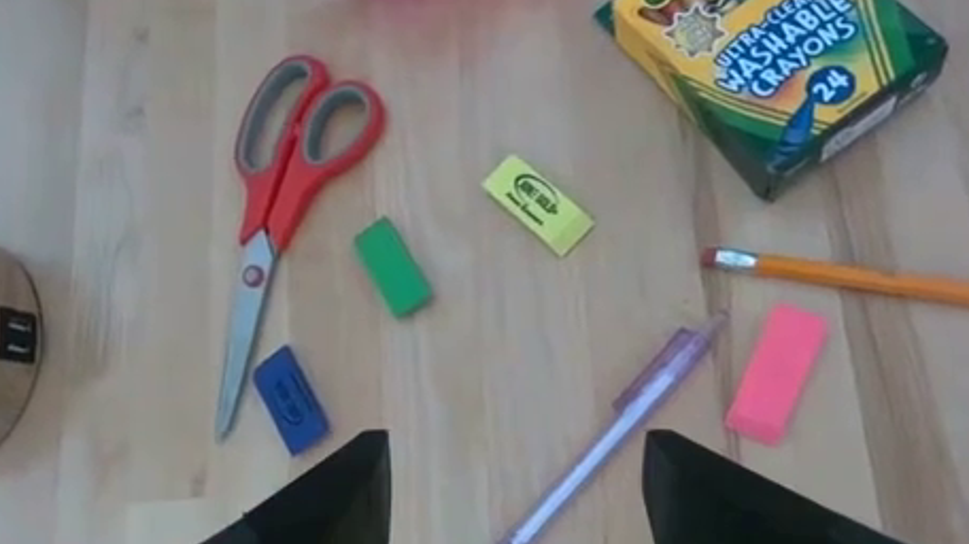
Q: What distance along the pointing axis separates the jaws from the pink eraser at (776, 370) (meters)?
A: It's 0.136 meters.
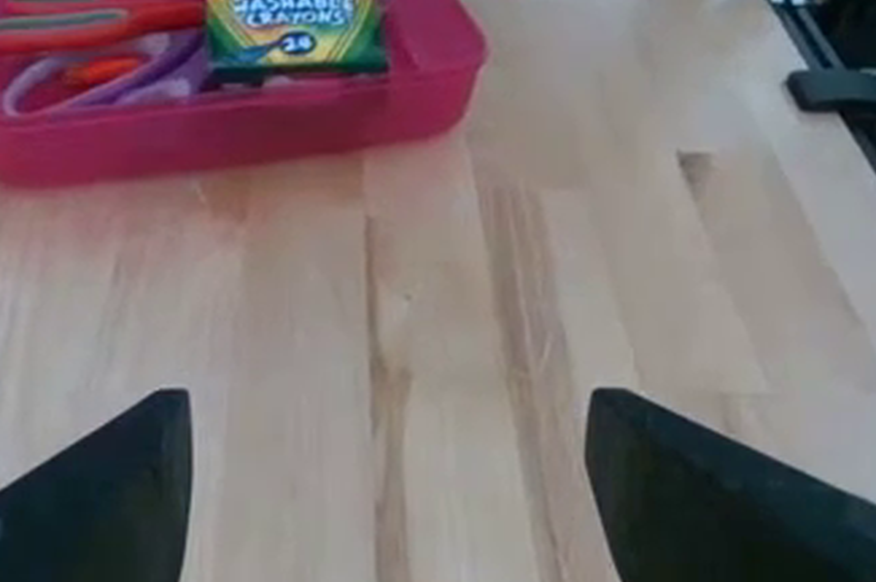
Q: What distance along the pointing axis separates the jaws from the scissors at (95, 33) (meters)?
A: It's 0.282 meters.
